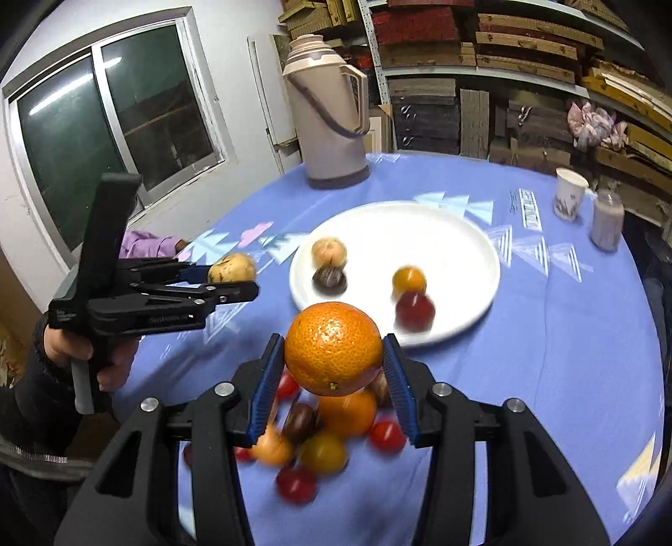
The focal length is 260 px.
The picture puts the orange at <333, 349> at a depth of 11 cm.
Between pixel <508, 396> and pixel <233, 128>, the one lying at greater depth is pixel <233, 128>.
In camera coordinates, pixel <351, 244> has a depth of 38 cm.
